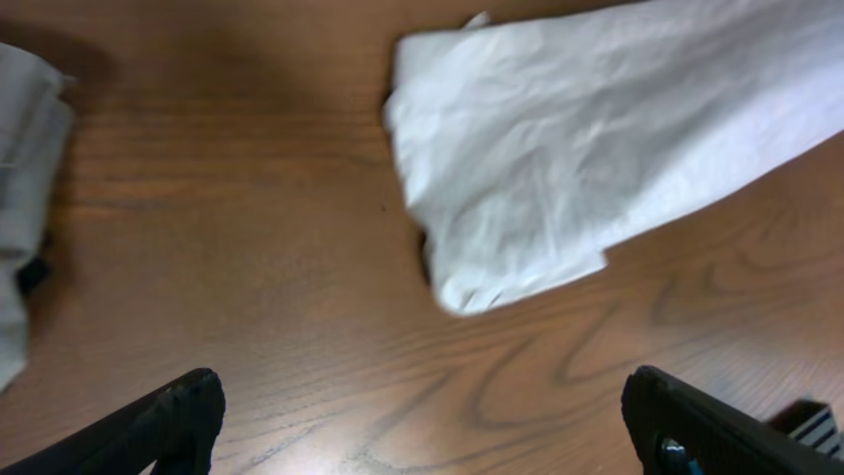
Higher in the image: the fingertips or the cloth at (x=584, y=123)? the cloth at (x=584, y=123)
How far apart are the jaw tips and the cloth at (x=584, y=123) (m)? 0.41 meters
